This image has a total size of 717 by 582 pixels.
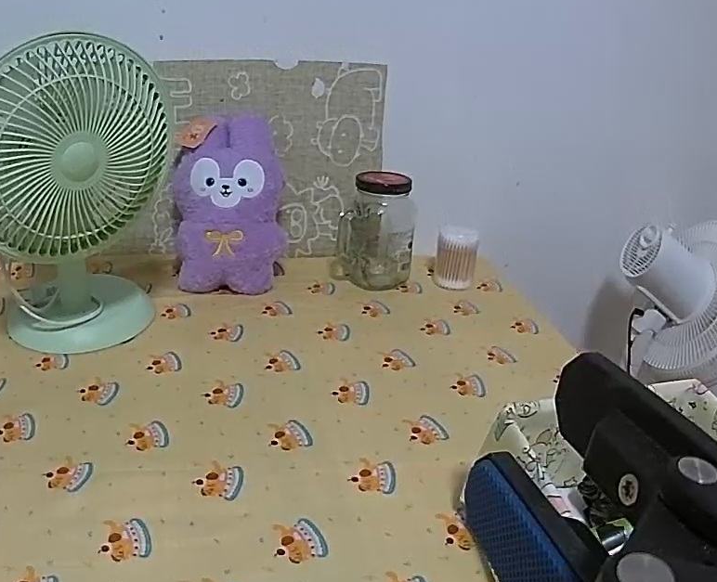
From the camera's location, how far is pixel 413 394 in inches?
20.82

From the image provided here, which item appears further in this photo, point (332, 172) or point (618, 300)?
point (618, 300)

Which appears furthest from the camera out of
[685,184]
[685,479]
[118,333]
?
[685,184]

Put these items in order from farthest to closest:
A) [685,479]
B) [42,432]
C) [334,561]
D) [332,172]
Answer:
[332,172] → [42,432] → [334,561] → [685,479]

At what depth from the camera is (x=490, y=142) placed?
0.818 metres

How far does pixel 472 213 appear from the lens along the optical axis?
856 mm

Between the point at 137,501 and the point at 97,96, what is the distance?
333mm

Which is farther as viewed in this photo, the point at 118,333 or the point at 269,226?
the point at 269,226

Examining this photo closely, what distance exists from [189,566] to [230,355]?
0.870 feet

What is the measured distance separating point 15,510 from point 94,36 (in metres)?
0.384

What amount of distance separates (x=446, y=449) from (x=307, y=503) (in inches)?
5.07

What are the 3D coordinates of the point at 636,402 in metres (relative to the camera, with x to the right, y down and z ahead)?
(0.051, 0.019, 0.093)

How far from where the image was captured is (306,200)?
784mm

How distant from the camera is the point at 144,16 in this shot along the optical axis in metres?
0.625

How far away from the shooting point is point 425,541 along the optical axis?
36.6 centimetres

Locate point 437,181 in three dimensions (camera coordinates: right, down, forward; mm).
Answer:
(119, -157, 822)

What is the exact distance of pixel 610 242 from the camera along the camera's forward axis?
95.0 centimetres

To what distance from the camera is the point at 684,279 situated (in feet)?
2.565

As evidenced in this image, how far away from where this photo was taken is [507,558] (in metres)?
0.094

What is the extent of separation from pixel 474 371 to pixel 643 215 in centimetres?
59.3

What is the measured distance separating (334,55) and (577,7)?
0.403m

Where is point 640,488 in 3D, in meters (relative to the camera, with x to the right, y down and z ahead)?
(0.045, 0.029, 0.077)

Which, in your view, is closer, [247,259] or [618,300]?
[247,259]
